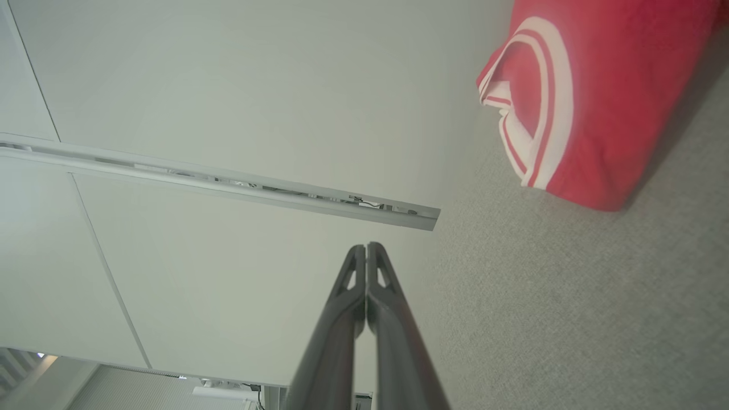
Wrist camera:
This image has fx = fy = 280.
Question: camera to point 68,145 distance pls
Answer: 55.5 centimeters.

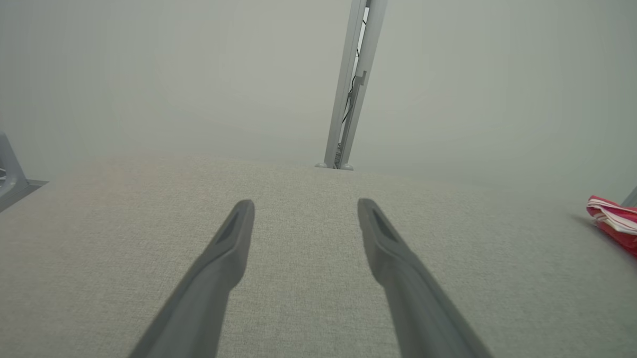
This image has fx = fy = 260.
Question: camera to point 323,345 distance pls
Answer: 19.5 centimeters.

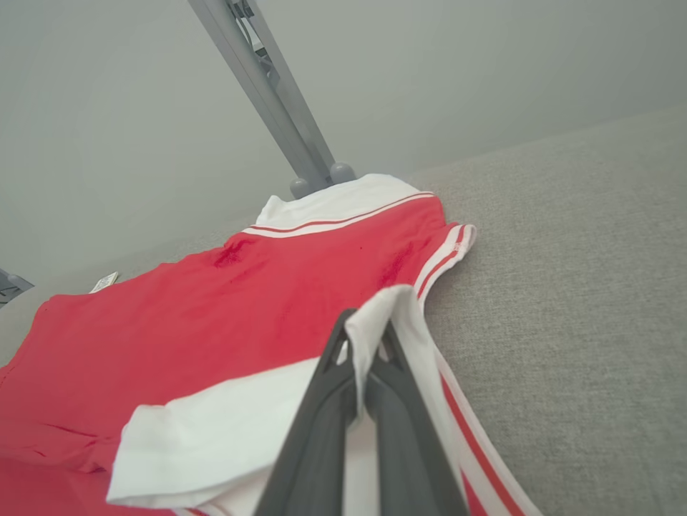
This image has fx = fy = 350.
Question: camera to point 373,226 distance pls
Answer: 23.8 centimeters.

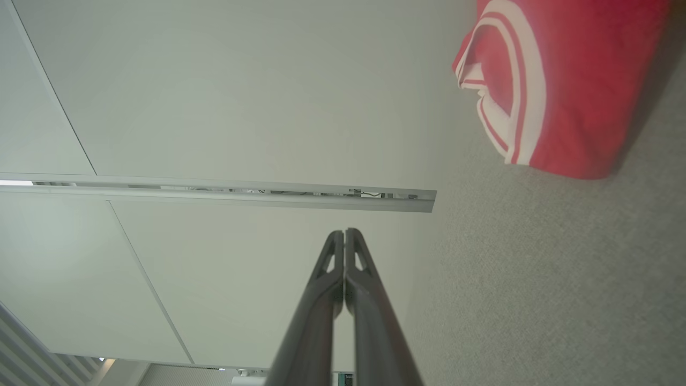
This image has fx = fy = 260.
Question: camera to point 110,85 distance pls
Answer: 51.1 centimeters.

